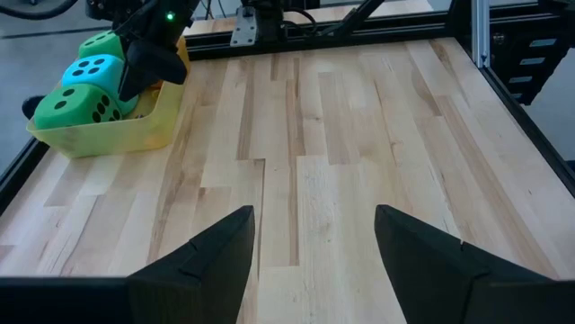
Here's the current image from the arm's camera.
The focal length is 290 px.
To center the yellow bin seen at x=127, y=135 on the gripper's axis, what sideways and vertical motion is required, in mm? 243 millimetres to the left, then 46 millimetres down
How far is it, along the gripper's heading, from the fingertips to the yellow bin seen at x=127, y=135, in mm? 305 millimetres
